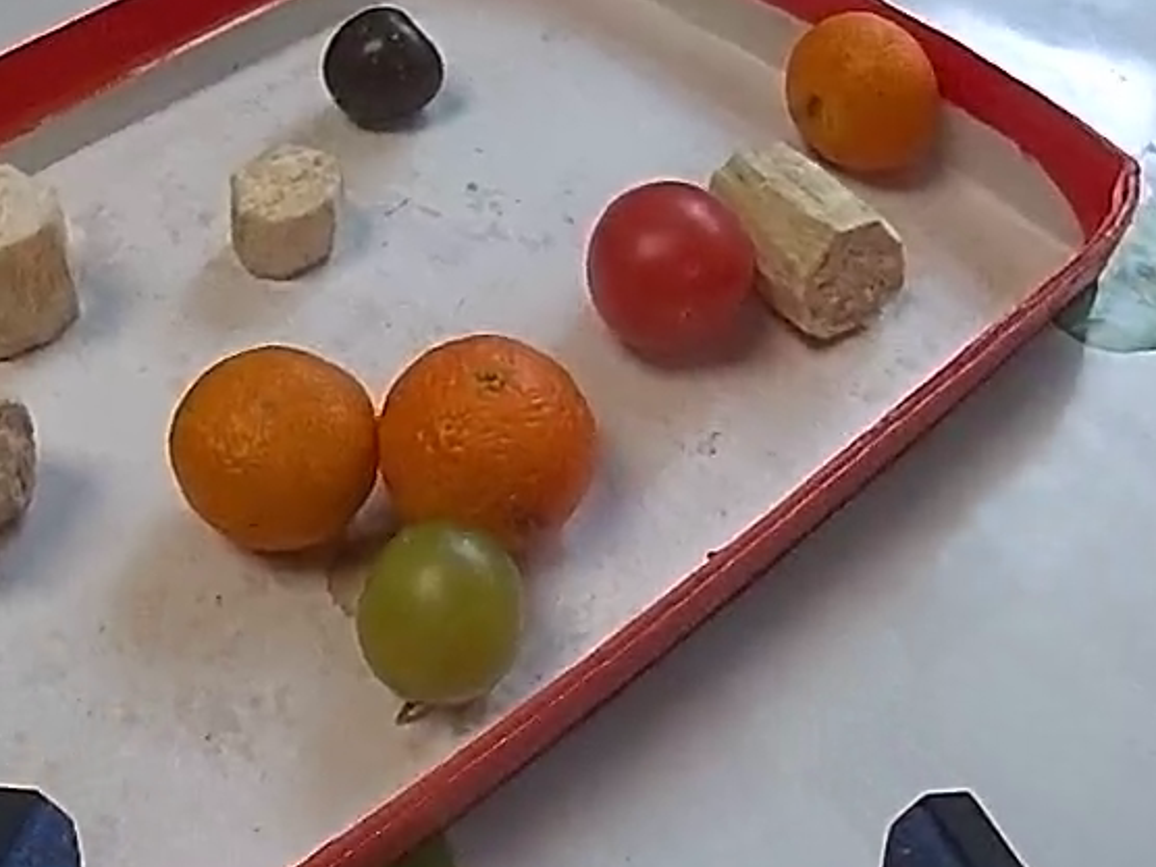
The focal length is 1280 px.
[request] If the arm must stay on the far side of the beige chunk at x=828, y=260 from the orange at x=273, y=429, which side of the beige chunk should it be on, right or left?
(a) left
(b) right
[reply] b
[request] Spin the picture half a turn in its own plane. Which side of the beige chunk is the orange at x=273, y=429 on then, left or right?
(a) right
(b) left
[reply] a
